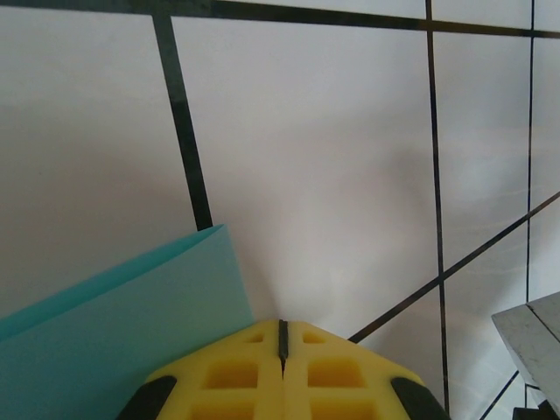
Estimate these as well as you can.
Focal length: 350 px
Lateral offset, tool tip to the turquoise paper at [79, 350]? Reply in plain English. The lateral move that lines the hand up with the turquoise paper at [79, 350] is 4cm left.
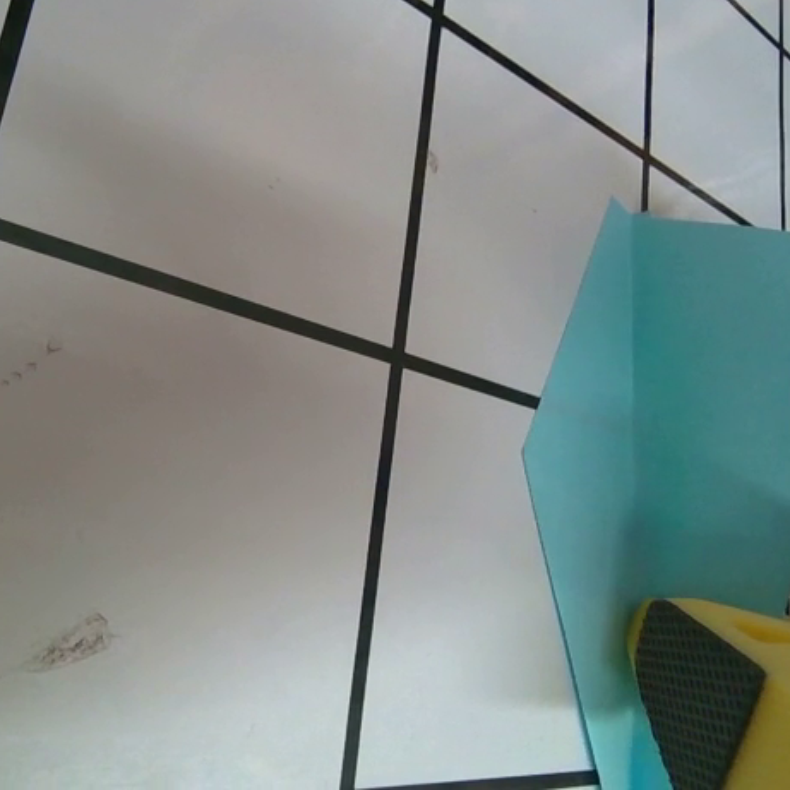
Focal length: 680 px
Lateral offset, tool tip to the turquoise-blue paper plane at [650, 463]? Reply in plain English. The lateral move that lines the hand up with the turquoise-blue paper plane at [650, 463] is 11cm right.
